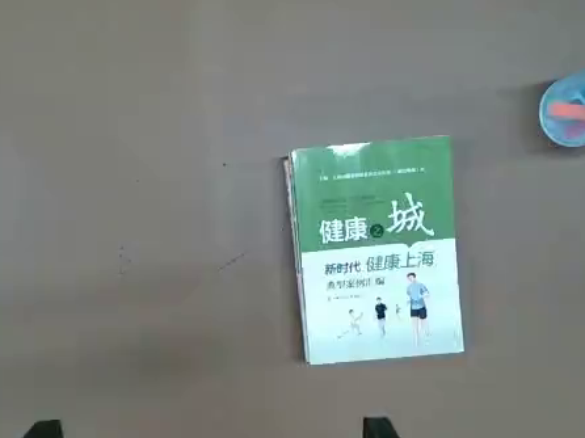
Question: Please report the distance between the lens and the book located at column 370, row 205.
Answer: 55.4 cm

Question: Edge to edge, how wide is the book located at column 370, row 205?
Answer: 17.8 cm

